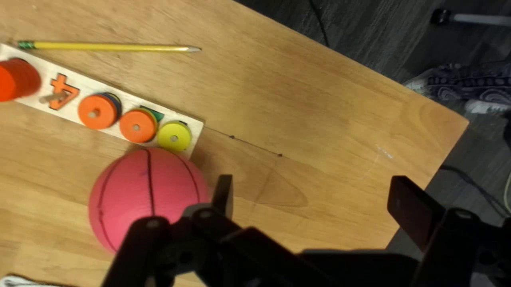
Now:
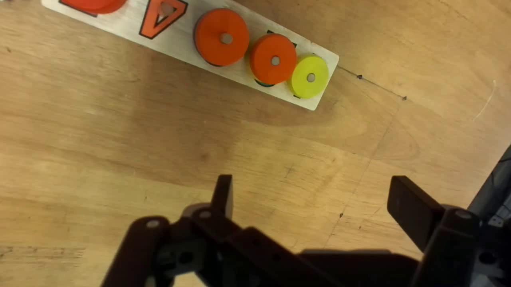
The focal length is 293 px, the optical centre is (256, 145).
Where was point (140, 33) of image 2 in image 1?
[50, 107]
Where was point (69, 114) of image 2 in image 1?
[10, 152]
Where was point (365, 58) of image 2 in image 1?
[235, 123]
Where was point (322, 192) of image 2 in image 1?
hidden
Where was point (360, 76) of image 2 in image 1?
[232, 136]
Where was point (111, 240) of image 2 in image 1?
[40, 240]
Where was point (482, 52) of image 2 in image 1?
[355, 121]
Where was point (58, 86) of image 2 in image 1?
[3, 135]
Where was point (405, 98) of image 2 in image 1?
[280, 155]
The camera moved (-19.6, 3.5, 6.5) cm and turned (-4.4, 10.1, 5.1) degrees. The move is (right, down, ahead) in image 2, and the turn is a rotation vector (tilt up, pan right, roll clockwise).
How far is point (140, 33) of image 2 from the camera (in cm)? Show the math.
Same point in image 1: (50, 107)
Lens distortion: small
Corrected for the turn = (50, 107) rotated by (4.4, -10.1, -5.1) degrees = (-47, 100)
Disparity in x = -47 − 140 = -187 px
Pixels from centre = -47 − 256 = -303 px
Depth = (focal length × move right − pixels from centre × move ahead) / disparity = (293 × (-19.6) − (-303) × 6.5) / (-187) = (-5742.8 − (-1969.5)) / (-187) = -3773.3 / (-187) = 20.2 cm
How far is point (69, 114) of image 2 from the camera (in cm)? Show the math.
Same point in image 1: (10, 152)
Lens distortion: small
Corrected for the turn = (10, 152) rotated by (4.4, -10.1, -5.1) degrees = (-93, 157)
Disparity in x = -93 − 69 = -162 px
Pixels from centre = -93 − 256 = -349 px
Depth = (focal length × move right − pixels from centre × move ahead) / disparity = (293 × (-19.6) − (-349) × 6.5) / (-162) = (-5742.8 − (-2268.5)) / (-162) = -3474.3 / (-162) = 21.4 cm
